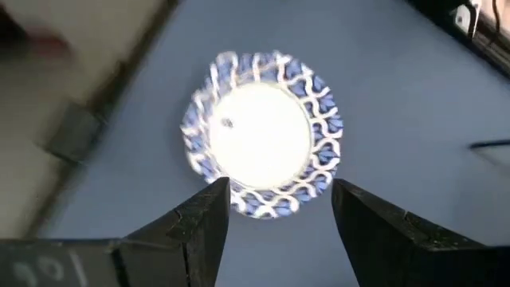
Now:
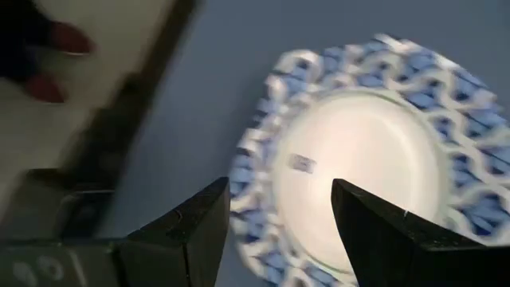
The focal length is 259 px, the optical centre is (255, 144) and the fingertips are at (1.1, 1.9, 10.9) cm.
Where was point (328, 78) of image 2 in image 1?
[244, 72]
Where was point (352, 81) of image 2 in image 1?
[258, 76]
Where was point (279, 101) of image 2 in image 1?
[215, 81]
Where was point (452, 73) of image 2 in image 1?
[312, 77]
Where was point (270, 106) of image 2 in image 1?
[210, 80]
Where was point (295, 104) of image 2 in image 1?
[223, 85]
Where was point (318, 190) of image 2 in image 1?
[236, 138]
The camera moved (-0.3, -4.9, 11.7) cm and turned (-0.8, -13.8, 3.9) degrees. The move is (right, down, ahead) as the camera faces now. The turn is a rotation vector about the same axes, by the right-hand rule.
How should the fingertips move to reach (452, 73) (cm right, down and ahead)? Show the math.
Match in image 1: (312, 77)
Lens distortion: small
Without the rotation = (312, 77) rotated by (0.8, 13.8, -3.9) degrees = (377, 61)
Parallax in x = 377 - 452 = -75 px
Pixels from centre = 377 - 255 = 122 px
Depth = (focal length * move right - pixels from centre * move ahead) / parallax = (259 * (-0.3) - 122 * 11.7) / (-75) = (-77.7 - 1427.4) / (-75) = -1505.1 / (-75) = 20.1 cm
Right of the camera ≈ 15.5 cm
Down from the camera ≈ -5.6 cm
Offset = (right, down, depth) - fingertips = (15.5, -5.6, 20.1) - (1.1, 1.9, 10.9) = (14.4, -7.5, 9.2) cm
Would the fingertips close on that exact spot? no
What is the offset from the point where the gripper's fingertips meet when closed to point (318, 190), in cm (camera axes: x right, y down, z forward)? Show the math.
Match in image 1: (236, 138)
Lens distortion: small
Without the rotation = (236, 138) rotated by (0.8, 13.8, -3.9) degrees = (298, 133)
Parallax in y = 133 - 190 = -57 px
Pixels from centre = 133 - 144 = -11 px
Depth = (focal length * move down - pixels from centre * move ahead) / parallax = (259 * (-4.9) - (-11) * 11.7) / (-57) = (-1269.1 - (-128.7)) / (-57) = -1140.4 / (-57) = 20.0 cm
Right of the camera = (x - centre x) * depth / focal length = (318 - 255) * 20.0 / 259 = 4.9 cm
Down from the camera = (y - centre y) * depth / focal length = (190 - 144) * 20.0 / 259 = 3.6 cm
Offset = (right, down, depth) - fingertips = (4.9, 3.6, 20.0) - (1.1, 1.9, 10.9) = (3.8, 1.7, 9.1) cm
Would the fingertips close on that exact spot? no
